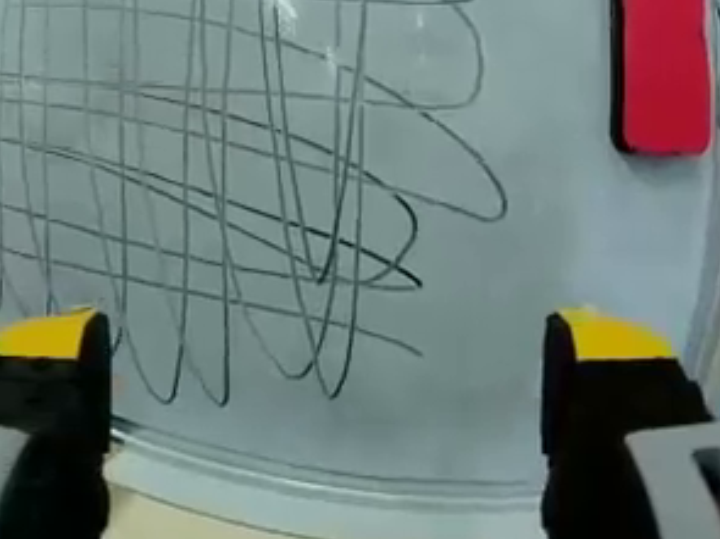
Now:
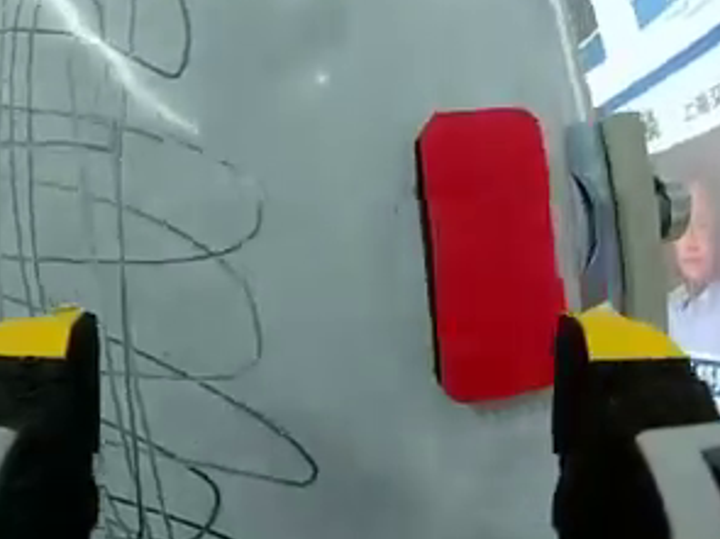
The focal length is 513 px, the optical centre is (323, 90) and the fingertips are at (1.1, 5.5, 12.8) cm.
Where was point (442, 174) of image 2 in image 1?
out of view
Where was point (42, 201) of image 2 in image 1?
out of view
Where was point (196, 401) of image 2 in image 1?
[414, 128]
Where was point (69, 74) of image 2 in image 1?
out of view
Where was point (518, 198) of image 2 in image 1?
[683, 4]
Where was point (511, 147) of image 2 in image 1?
out of view
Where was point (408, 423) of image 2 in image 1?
[587, 173]
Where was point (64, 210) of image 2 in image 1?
out of view
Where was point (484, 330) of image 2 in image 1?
[658, 94]
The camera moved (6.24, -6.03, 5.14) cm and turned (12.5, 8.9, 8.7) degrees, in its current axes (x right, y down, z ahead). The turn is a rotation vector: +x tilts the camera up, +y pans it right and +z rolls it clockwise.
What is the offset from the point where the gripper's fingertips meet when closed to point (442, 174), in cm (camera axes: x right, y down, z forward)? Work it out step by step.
In image 1: out of view, so can't triangulate
Depth ≈ 18.3 cm
Right of the camera ≈ 4.4 cm
Down from the camera ≈ 3.1 cm
From the fingertips = (right, down, depth) - fingertips = (4.4, 3.1, 18.3) - (1.1, 5.5, 12.8) = (3.3, -2.4, 5.5) cm
Between the fingers? no
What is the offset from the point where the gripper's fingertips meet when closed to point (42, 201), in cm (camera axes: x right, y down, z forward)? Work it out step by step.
In image 1: out of view, so can't triangulate
Depth ≈ 20.1 cm
Right of the camera ≈ -12.6 cm
Down from the camera ≈ 5.0 cm
From the fingertips = (right, down, depth) - fingertips = (-12.6, 5.0, 20.1) - (1.1, 5.5, 12.8) = (-13.7, -0.5, 7.3) cm
Between the fingers? no
